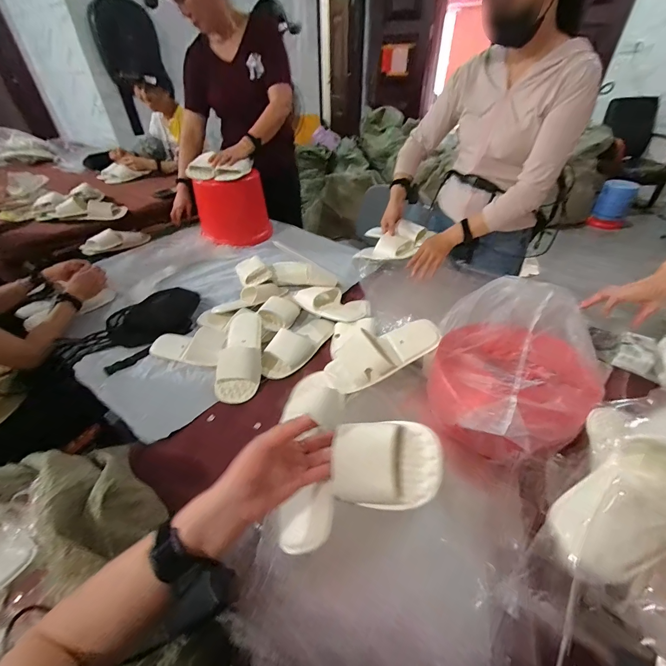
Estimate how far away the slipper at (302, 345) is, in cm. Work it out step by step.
Edge pixels: (321, 318), (266, 377)
Physical size parallel to the image plane ≈ 21.0 cm
Size in pixels = sqrt((321 - 266)^2 + (377 - 318)^2) = 81 px
Focal length ≈ 330 px
Depth = focal length * physical size / size in pixels = 330 * 21.0 / 81 = 85.6 cm
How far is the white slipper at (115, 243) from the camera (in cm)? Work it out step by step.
Edge pixels: (79, 248), (150, 235)
Physical size parallel to the image plane ≈ 28.0 cm
Size in pixels = sqrt((150 - 79)^2 + (248 - 235)^2) = 72 px
Depth = focal length * physical size / size in pixels = 330 * 28.0 / 72 = 128.3 cm
